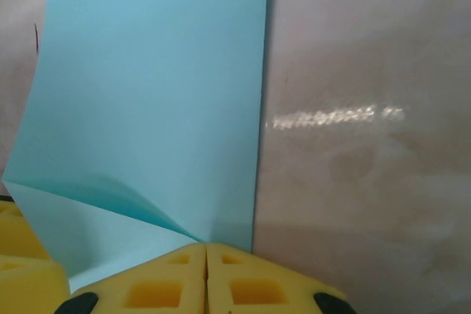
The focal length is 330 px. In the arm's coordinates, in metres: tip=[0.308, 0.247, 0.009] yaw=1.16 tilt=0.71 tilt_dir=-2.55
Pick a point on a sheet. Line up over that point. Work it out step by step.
Sheet: pixel (156, 82)
Spot straight below the gripper: (213, 255)
Error right in the picture ≈ -0.019 m
Error up in the picture ≈ 0.051 m
Picture right, in the arm's axes = (cos(yaw), sin(yaw)) = (cos(1.16), sin(1.16)) = (0.399, 0.917)
Picture up, in the arm's axes = (-sin(yaw), cos(yaw)) = (-0.917, 0.399)
Move = error right × picture right + error up × picture up = -0.019 × (0.399, 0.917) + 0.051 × (-0.917, 0.399) = (-0.054, 0.003) m
Target = tip + move = (0.308, 0.247) + (-0.054, 0.003) = (0.254, 0.250) m
Distance to move = √((-0.054)² + 0.003²) = 0.054 m
Lined up to begin with (within 0.02 m)? 0.054 ≥ 0.02, so no
